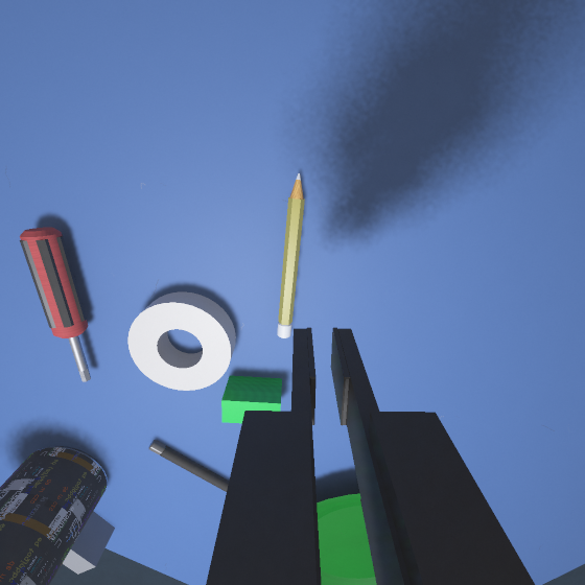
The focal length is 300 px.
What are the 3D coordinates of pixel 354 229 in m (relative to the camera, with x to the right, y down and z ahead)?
(0.041, -0.042, 0.199)

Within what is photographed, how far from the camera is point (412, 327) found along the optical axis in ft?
0.741

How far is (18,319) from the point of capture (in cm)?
22.4

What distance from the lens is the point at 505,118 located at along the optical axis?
175 millimetres

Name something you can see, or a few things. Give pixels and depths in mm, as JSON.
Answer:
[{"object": "screwdriver", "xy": [56, 288], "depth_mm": 193}, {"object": "can", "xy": [46, 512], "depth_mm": 225}, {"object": "pen", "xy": [188, 465], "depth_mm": 269}, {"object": "block", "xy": [250, 396], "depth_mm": 222}, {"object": "pencil", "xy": [290, 259], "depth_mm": 197}]

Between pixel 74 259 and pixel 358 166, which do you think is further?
pixel 74 259

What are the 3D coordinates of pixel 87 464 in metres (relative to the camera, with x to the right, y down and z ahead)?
(-0.181, 0.151, 0.265)

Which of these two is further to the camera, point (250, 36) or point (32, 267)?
point (32, 267)

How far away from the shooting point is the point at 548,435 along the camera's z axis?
265 mm

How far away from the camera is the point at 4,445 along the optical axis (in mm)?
271

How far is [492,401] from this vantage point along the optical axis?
25.1cm

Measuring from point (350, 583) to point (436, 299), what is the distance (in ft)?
1.141

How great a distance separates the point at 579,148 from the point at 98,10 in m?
0.282

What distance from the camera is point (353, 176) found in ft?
0.613

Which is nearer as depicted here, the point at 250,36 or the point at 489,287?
the point at 250,36

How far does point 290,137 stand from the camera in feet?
0.587

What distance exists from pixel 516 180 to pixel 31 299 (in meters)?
0.339

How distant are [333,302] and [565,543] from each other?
38.5 centimetres
